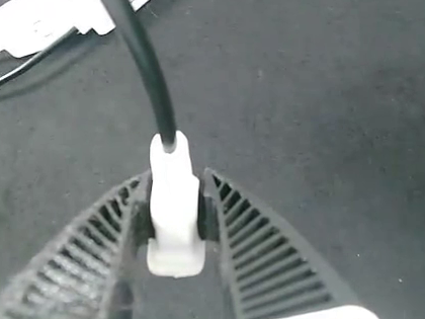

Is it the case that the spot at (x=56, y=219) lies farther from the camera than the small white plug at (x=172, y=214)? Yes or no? yes
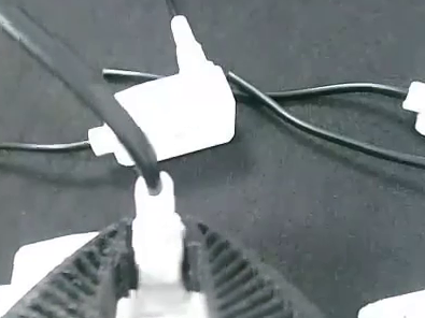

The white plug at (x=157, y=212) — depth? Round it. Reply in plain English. It's about 13 cm away.
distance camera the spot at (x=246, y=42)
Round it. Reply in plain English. Roughly 23 cm.
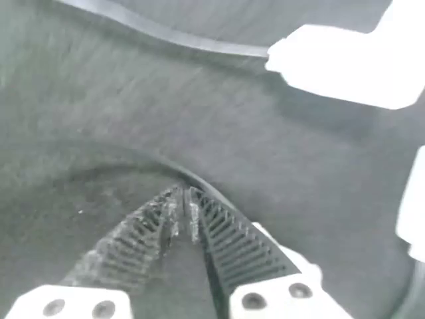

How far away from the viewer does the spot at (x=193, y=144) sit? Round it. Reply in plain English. Somewhere near 15 cm.
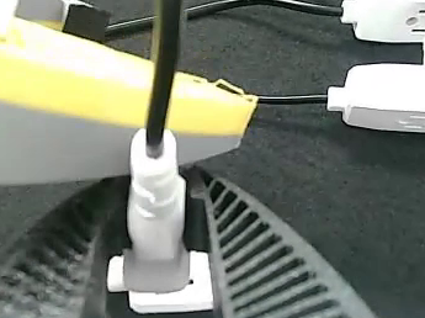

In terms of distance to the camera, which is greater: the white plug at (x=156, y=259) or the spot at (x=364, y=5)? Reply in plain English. The spot at (x=364, y=5) sits farther back.
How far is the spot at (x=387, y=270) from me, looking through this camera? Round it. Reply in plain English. Around 21 cm.
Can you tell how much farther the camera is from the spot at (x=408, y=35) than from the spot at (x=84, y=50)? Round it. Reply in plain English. It's 16 cm deeper.
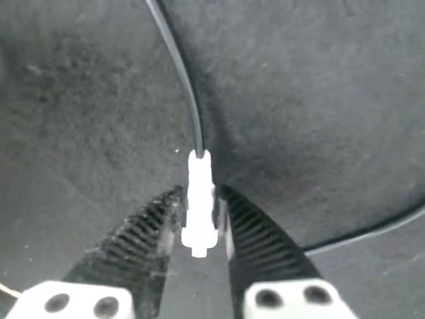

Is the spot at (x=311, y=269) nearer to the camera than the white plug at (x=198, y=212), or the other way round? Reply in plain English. The spot at (x=311, y=269), I think.
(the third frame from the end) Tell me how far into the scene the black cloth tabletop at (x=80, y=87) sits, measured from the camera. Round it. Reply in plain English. Its depth is about 14 cm.
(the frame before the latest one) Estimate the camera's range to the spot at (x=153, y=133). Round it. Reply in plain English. The depth is 10 cm.
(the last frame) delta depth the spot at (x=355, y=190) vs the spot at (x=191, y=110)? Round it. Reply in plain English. Just about 2 cm.
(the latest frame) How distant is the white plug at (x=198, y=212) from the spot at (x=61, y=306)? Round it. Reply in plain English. Somewhere around 6 cm.
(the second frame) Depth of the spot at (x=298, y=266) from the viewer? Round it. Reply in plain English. 18 cm from the camera.
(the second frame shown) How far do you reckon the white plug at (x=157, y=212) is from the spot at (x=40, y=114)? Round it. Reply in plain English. Around 11 cm, point to point.
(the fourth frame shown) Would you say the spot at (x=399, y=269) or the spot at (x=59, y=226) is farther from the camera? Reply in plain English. the spot at (x=399, y=269)
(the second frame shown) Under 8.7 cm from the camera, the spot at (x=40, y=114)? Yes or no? no
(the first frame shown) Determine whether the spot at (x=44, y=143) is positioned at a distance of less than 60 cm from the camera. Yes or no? yes
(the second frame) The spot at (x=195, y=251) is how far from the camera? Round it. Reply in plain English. 12 cm or so.
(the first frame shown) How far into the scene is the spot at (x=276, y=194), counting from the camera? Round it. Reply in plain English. 22 cm from the camera.
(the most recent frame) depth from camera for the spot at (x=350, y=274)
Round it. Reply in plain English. The depth is 16 cm.
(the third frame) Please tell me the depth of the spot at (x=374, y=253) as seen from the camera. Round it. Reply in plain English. That's 16 cm.
